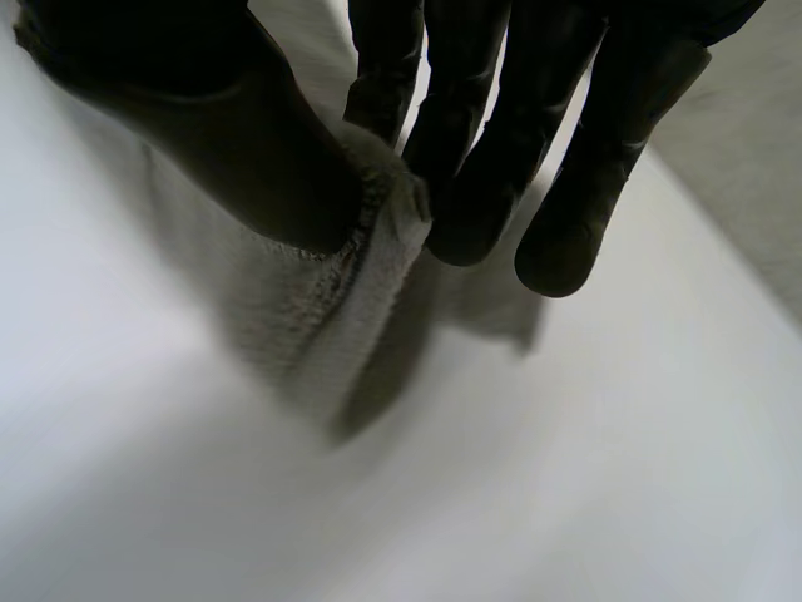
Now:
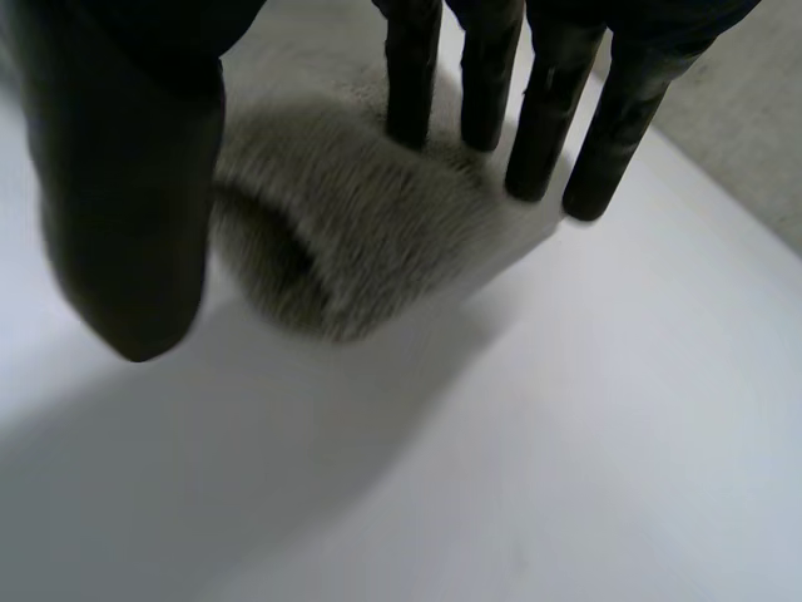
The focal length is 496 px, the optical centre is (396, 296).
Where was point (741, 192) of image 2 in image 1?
[733, 228]
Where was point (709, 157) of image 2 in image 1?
[706, 187]
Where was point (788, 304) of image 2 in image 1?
[732, 360]
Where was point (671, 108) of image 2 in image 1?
[672, 131]
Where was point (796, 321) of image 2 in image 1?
[731, 381]
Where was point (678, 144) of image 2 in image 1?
[676, 170]
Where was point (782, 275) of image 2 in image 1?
[744, 326]
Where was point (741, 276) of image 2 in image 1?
[683, 328]
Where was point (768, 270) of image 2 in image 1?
[727, 320]
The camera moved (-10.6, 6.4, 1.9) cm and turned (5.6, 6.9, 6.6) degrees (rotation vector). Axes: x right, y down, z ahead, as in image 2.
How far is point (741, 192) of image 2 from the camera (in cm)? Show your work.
Same point in image 1: (733, 228)
Lens distortion: small
Without the rotation = (733, 228) rotated by (-5.6, -6.9, -6.6) degrees = (642, 248)
Shift in x = 642 - 741 = -99 px
Pixels from centre = 642 - 396 = 246 px
Depth = (focal length * move right - pixels from centre * move ahead) / shift = (496 * (-10.6) - 246 * 1.9) / (-99) = (-5257.6 - 467.4) / (-99) = -5725 / (-99) = 57.8 cm
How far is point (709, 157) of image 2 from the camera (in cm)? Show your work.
Same point in image 1: (706, 187)
Lens distortion: small
Without the rotation = (706, 187) rotated by (-5.6, -6.9, -6.6) degrees = (613, 213)
Shift in x = 613 - 709 = -96 px
Pixels from centre = 613 - 396 = 217 px
Depth = (focal length * move right - pixels from centre * move ahead) / shift = (496 * (-10.6) - 217 * 1.9) / (-96) = (-5257.6 - 412.3) / (-96) = -5669.9 / (-96) = 59.1 cm
